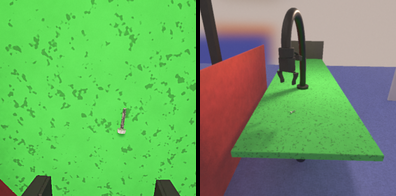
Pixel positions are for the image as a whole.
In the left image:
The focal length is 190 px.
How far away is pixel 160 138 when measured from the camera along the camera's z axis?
273 millimetres

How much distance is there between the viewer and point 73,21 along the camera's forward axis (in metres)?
0.246

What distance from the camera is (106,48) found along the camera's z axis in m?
0.251

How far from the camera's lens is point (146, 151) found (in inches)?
10.91

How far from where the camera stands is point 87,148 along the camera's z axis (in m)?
0.276

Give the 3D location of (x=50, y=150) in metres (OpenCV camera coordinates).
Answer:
(-0.070, 0.080, 0.277)

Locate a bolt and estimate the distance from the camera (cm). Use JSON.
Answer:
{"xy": [122, 125], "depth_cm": 26.1}

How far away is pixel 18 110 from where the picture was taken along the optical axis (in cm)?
26.6

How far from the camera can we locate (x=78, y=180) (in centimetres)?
28.7

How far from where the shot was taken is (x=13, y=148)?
0.907 feet
